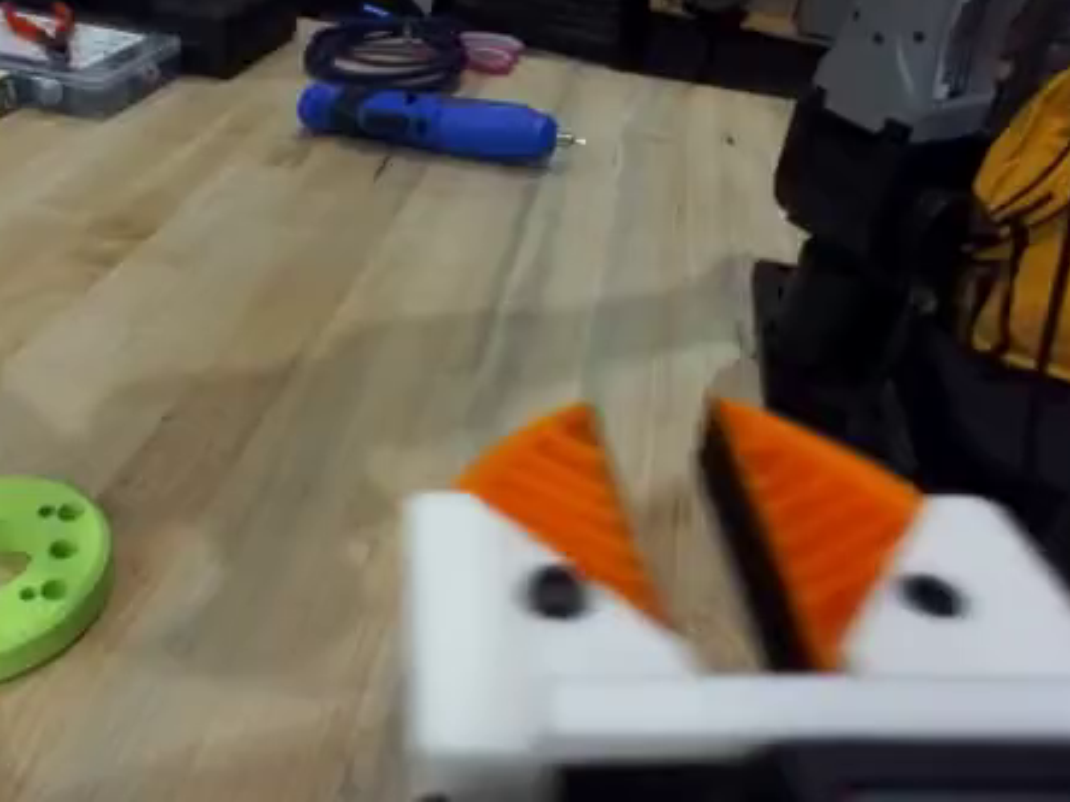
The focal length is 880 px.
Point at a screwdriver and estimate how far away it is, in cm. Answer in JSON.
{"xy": [502, 131], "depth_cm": 66.5}
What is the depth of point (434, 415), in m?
0.440
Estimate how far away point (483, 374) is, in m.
0.470
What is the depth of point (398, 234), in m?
0.588
